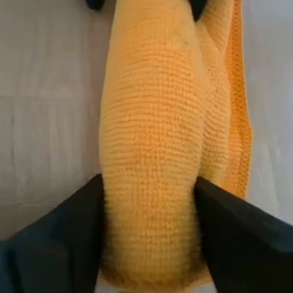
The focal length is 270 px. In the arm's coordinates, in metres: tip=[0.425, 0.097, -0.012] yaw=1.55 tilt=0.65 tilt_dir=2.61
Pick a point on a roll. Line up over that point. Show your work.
Roll: at (235, 122)
Spot straight below the gripper: (153, 192)
Gap right in the picture ≈ 0.044 m
Gap up in the picture ≈ 0.034 m
Picture right, in the arm's axes = (cos(yaw), sin(yaw)) = (cos(1.55), sin(1.55)) = (0.021, 1.000)
Picture up, in the arm's axes = (-sin(yaw), cos(yaw)) = (-1.000, 0.021)
Move = gap right * picture right + gap up * picture up = 0.044 * (0.021, 1.000) + 0.034 * (-1.000, 0.021) = (-0.033, 0.045) m
Target = tip + move = (0.425, 0.097) + (-0.033, 0.045) = (0.392, 0.142) m
Distance to move = sqrt((-0.033)^2 + 0.045^2) = 0.056 m
Already lined up (within 0.02 m)? 0.056 >= 0.02, so no
